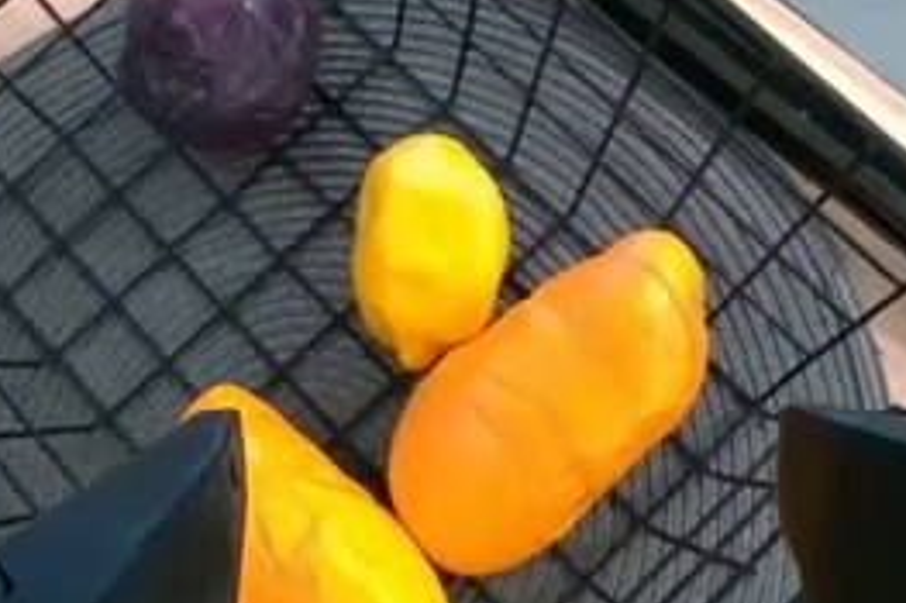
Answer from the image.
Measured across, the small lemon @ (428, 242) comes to 1.9 inches.
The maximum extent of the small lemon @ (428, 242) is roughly 2.7 inches.
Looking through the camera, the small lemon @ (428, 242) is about 12.7 inches away.
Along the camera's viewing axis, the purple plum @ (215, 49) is 13.5 inches out.
